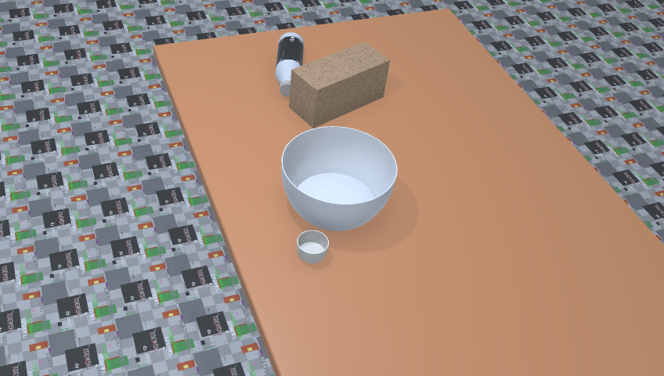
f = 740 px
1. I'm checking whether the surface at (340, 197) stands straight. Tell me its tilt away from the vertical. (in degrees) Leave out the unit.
90
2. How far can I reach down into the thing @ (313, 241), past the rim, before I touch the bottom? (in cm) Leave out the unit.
2.4
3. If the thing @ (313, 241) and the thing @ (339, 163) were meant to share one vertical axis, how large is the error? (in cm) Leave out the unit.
12.6
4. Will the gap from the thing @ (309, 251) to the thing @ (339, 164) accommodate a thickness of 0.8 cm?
yes
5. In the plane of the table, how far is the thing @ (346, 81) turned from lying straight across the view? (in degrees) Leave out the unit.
40
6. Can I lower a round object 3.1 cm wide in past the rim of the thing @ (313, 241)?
yes
